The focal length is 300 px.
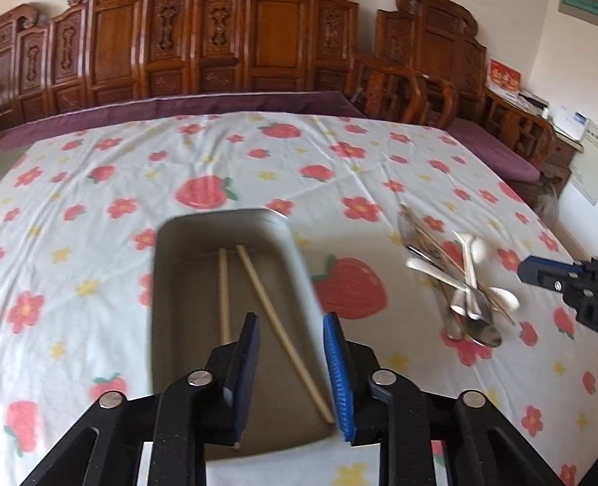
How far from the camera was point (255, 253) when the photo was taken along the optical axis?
1.017ft

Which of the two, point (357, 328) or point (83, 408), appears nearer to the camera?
point (83, 408)

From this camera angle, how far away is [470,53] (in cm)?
118.0

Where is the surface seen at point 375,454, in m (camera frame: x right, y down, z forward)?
(0.058, 0.157, 0.178)

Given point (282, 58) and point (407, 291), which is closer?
point (407, 291)

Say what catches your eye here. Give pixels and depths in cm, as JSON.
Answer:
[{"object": "metal tray", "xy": [162, 305], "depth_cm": 22.2}]

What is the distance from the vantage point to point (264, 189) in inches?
15.86

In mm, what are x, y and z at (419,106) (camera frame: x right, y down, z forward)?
(350, -395, 756)

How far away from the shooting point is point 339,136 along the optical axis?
22.60 inches

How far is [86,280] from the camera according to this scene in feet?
0.834

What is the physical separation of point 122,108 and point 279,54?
67.2 cm

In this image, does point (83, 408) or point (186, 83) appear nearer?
point (83, 408)

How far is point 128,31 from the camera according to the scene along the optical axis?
0.864 metres

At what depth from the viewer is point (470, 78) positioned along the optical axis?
125.5 centimetres

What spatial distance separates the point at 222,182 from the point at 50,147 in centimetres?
45.9

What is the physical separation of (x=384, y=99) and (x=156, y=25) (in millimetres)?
971

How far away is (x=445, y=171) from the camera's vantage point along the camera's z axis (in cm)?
53.9

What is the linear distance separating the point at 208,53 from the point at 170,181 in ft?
3.094
